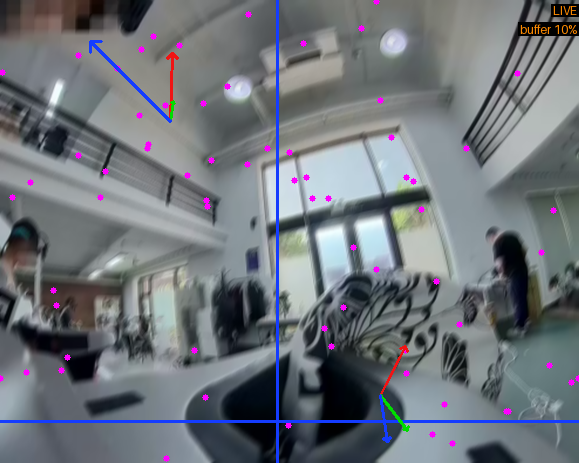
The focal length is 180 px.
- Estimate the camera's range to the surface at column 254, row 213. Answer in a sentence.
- It's roughly 390 centimetres from the lens.
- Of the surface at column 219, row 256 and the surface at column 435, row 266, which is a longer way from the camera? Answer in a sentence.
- The surface at column 219, row 256 is the more distant one.
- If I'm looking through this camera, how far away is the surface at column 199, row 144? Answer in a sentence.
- Its depth is about 419 centimetres.
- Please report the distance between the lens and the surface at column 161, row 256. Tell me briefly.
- Close to 448 centimetres.
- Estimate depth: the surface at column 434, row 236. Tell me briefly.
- Estimated at 274 centimetres.
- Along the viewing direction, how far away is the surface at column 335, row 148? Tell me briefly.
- Close to 405 centimetres.
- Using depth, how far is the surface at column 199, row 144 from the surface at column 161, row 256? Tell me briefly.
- 317 centimetres or so.
